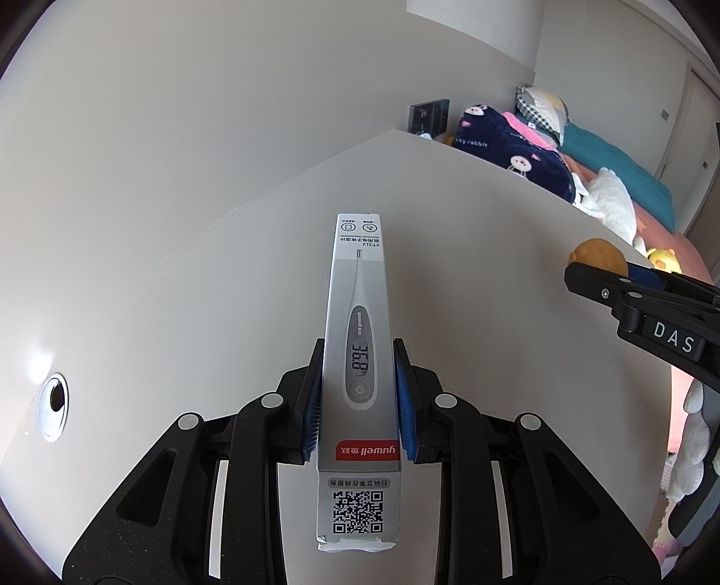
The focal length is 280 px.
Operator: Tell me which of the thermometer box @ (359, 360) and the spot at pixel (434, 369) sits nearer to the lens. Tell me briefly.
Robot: The thermometer box @ (359, 360) is closest.
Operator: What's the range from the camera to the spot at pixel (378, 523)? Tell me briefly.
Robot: Around 6.2 cm.
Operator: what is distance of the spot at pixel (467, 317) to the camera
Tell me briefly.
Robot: Approximately 18.3 cm.
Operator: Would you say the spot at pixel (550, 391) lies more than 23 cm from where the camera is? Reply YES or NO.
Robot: NO
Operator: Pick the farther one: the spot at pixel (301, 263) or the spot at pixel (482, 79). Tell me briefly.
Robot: Farther: the spot at pixel (482, 79)
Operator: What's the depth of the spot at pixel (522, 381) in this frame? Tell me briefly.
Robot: It's 15.2 cm away.
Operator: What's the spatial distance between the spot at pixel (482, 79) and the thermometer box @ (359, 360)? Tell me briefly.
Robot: roughly 90.8 cm
